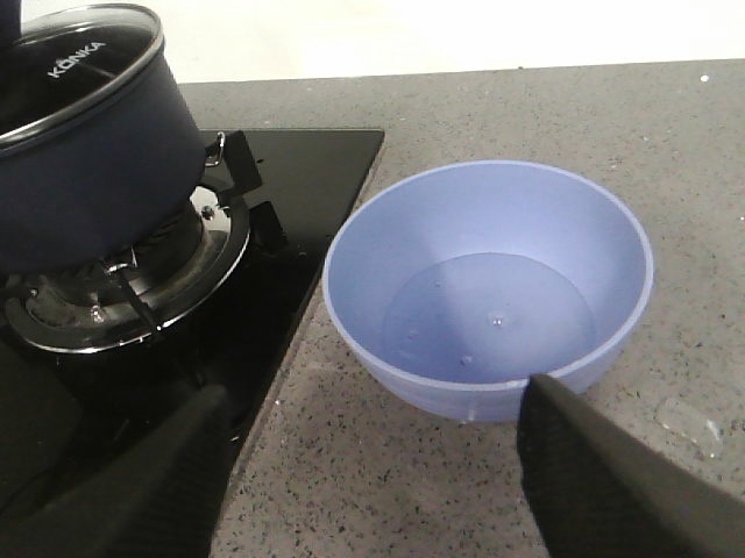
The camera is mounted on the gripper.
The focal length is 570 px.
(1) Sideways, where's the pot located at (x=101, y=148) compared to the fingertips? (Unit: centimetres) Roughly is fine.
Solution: 14 left
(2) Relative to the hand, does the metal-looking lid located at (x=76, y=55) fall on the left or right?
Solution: left
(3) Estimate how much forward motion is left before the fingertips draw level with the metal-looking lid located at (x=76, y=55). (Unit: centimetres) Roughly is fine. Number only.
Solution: 23
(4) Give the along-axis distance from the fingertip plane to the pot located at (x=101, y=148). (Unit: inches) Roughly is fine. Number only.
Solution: 8
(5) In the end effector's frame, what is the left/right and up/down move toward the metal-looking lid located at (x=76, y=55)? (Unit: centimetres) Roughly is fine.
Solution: 16 left, then 7 up
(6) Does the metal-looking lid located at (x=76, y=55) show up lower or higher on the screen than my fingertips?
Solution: higher
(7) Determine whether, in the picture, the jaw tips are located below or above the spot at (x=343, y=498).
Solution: above
